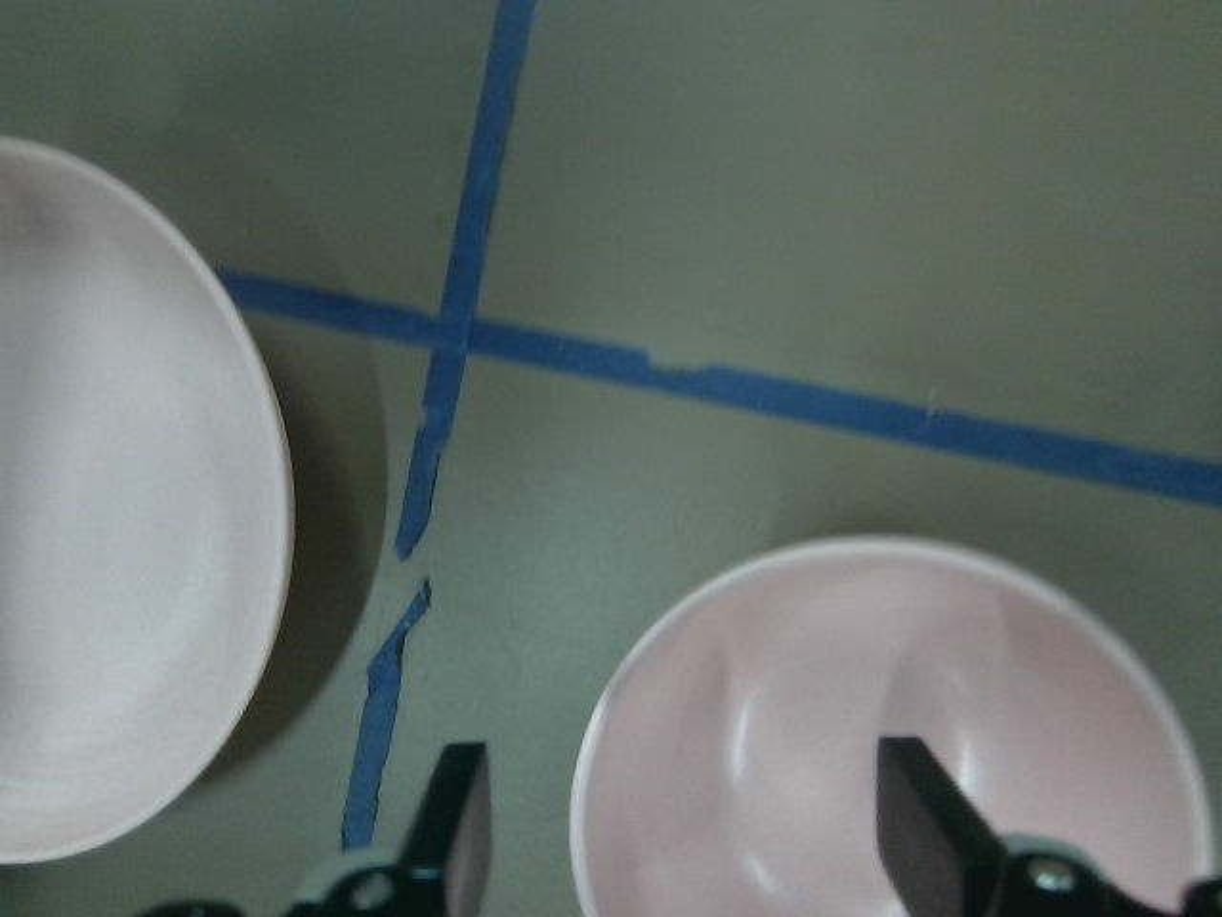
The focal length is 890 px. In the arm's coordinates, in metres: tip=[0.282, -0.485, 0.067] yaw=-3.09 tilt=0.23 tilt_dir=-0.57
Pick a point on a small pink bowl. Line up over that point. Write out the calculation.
Small pink bowl: pixel (722, 784)
Going straight down, the gripper lands at: (711, 699)
Offset right in the picture ≈ 0.001 m
Offset up in the picture ≈ -0.022 m
Picture right, in the arm's axes = (cos(yaw), sin(yaw)) = (cos(-3.09), sin(-3.09)) = (-0.999, -0.052)
Picture up, in the arm's axes = (-sin(yaw), cos(yaw)) = (0.052, -0.999)
Move = offset right · picture right + offset up · picture up = 0.001 · (-0.999, -0.052) + (-0.022) · (0.052, -0.999) = (-0.002, 0.022) m
Target = tip + move = (0.282, -0.485) + (-0.002, 0.022) = (0.280, -0.463) m
Length of the move = √((-0.002)² + 0.022²) = 0.022 m
Lined up before moving (within 0.02 m)? 0.022 ≥ 0.02, so no
